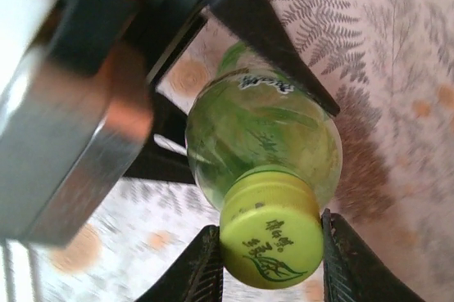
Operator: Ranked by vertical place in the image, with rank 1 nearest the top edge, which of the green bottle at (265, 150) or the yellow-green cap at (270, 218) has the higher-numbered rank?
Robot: the yellow-green cap
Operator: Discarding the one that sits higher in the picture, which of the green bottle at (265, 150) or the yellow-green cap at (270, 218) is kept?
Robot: the yellow-green cap
